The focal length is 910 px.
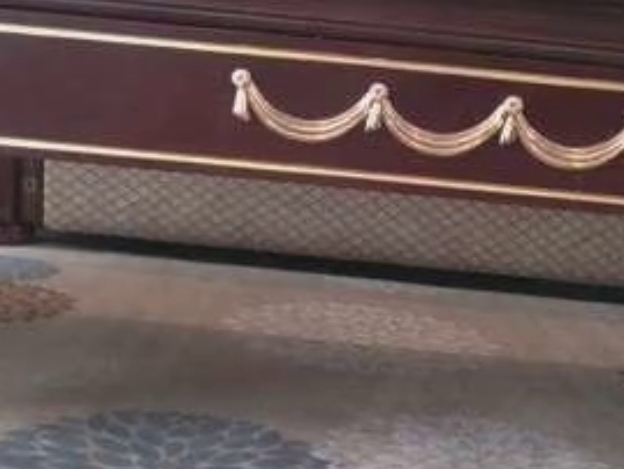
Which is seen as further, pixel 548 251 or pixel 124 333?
pixel 548 251

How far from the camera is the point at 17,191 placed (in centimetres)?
196.3

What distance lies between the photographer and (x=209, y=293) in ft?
5.597

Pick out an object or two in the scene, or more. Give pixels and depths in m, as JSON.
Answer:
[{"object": "table", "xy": [511, 35], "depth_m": 0.743}]

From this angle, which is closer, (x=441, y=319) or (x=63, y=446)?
(x=63, y=446)

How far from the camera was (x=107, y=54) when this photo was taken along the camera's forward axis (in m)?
0.759

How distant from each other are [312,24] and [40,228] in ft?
4.543

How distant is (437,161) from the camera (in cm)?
76.8

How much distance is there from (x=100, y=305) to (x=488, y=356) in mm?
645

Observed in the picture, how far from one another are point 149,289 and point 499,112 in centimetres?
104.5

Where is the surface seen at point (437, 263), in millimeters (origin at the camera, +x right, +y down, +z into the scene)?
(268, 65, 1957)

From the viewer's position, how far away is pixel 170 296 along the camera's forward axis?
165.2 centimetres

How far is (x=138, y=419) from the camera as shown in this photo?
40.31 inches

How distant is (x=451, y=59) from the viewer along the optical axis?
2.466 feet

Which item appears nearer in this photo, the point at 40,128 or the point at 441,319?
the point at 40,128

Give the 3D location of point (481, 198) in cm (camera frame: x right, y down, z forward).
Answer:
(14.3, -2.9, 77.8)

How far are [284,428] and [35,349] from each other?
414 millimetres

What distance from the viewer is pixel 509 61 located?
0.751 metres
